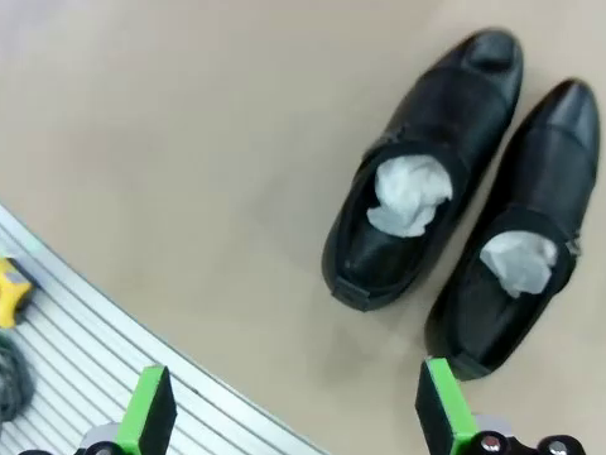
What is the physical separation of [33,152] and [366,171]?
388 millimetres

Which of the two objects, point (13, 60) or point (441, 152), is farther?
point (13, 60)

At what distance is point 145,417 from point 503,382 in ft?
1.13

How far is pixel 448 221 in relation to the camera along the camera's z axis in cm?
31.3

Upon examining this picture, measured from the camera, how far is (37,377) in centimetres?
59.3

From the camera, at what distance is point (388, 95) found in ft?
1.30

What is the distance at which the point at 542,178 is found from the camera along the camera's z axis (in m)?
0.30

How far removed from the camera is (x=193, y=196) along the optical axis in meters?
0.42

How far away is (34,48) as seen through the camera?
1.569 feet

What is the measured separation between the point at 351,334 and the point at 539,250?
0.17m

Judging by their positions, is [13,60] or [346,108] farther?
[13,60]

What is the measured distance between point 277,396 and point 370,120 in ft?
0.86

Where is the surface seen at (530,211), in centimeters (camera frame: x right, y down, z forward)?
(15.3, -1.1, 28.2)

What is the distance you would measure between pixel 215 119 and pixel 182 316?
0.623 ft

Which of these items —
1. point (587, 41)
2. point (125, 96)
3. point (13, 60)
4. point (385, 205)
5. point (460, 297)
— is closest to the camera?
point (460, 297)

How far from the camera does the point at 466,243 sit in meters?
0.35

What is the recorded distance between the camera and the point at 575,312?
0.35m

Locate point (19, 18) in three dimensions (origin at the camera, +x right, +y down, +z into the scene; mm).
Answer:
(-381, -288, 491)

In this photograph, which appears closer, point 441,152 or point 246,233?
point 441,152

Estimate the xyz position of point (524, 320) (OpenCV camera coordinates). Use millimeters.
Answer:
(157, 64, 293)

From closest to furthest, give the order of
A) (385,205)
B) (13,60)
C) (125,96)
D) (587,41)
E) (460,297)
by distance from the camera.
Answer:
(460,297)
(385,205)
(587,41)
(125,96)
(13,60)

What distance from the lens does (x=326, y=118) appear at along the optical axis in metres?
0.41

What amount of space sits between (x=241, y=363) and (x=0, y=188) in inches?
14.25
